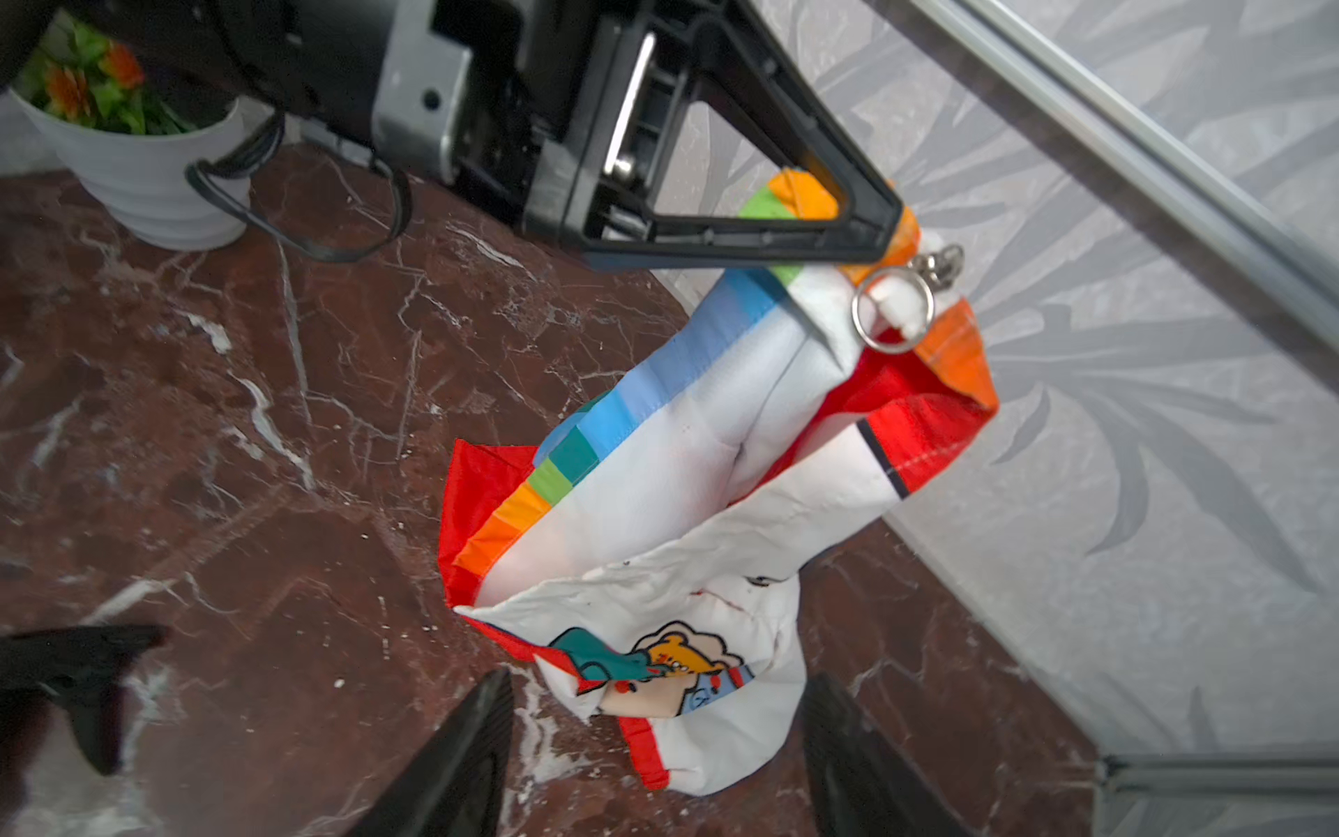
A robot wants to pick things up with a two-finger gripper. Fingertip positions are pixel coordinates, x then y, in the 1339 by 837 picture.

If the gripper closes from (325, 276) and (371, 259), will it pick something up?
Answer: No

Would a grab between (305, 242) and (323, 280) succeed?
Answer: No

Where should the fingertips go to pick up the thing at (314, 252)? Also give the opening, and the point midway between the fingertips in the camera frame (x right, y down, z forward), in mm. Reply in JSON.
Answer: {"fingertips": [[332, 246], [359, 291]], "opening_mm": 63, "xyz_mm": [-312, -147, 480]}

